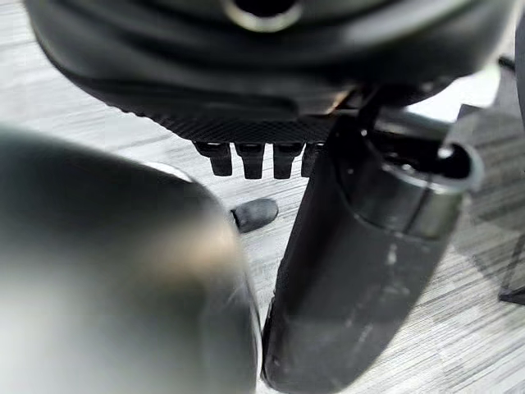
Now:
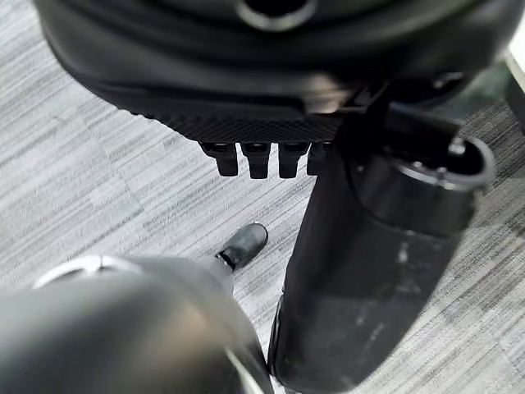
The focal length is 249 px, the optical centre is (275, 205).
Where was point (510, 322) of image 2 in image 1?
[450, 337]
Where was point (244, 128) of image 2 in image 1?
on the gripper
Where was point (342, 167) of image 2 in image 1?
on the gripper
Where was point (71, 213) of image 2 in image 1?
[98, 115]
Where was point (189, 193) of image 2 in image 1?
hidden
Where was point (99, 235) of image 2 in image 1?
[120, 146]
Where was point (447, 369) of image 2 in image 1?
[390, 360]
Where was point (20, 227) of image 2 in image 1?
[40, 110]
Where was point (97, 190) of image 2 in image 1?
hidden
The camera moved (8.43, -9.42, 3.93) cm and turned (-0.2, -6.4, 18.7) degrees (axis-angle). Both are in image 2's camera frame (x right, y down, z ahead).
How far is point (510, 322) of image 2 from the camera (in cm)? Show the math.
Match in image 1: (450, 337)
Lens distortion: small
With the camera's turn undone = (450, 337) rotated by (0.2, 6.4, -18.7) degrees = (533, 275)
Disparity in y = 275 - 322 = -47 px
Pixels from centre = 275 - 205 = 70 px
Depth = (focal length · move down - pixels from centre · move ahead) / disparity = (249 · (-9.42) - 70 · 3.93) / (-47) = (-2345.58 - 275.1) / (-47) = -2620.68 / (-47) = 55.8 cm
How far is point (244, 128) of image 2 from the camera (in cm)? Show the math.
Match in image 1: it moves with the camera, so can't triangulate
Depth ≈ 7.6 cm
